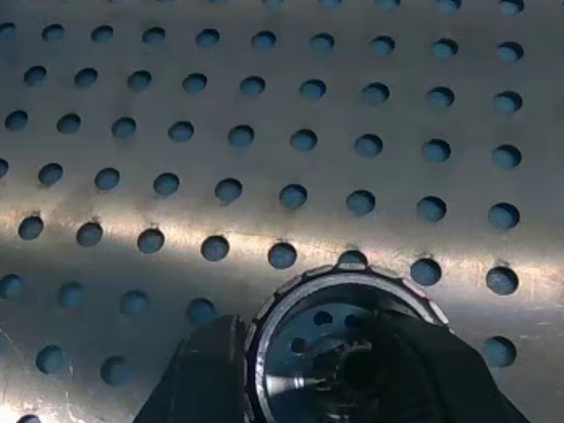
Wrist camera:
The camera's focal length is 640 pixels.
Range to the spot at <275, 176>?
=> 16.3 cm
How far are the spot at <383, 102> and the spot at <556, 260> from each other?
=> 5.8 cm
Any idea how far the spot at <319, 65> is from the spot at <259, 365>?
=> 9.3 cm
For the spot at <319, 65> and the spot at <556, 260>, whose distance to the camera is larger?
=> the spot at <319, 65>
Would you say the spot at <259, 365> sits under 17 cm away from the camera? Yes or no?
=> yes
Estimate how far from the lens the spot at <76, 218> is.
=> 16.1 cm
